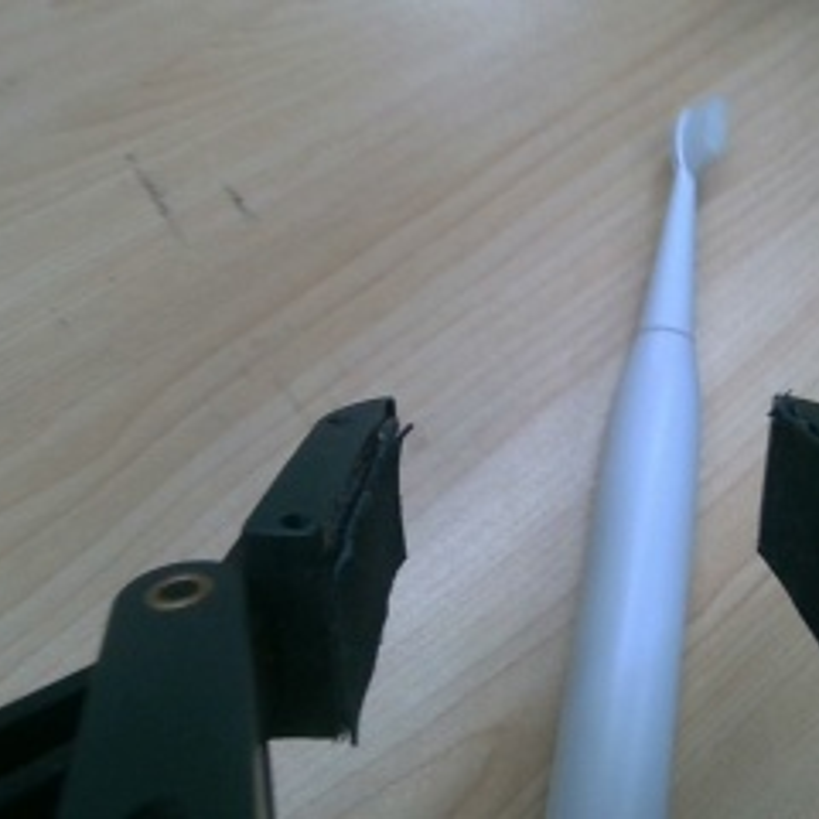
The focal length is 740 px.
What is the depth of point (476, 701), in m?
0.176
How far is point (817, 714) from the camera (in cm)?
17.3
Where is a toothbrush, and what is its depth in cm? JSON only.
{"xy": [643, 513], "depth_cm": 17.4}
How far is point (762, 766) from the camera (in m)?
0.169
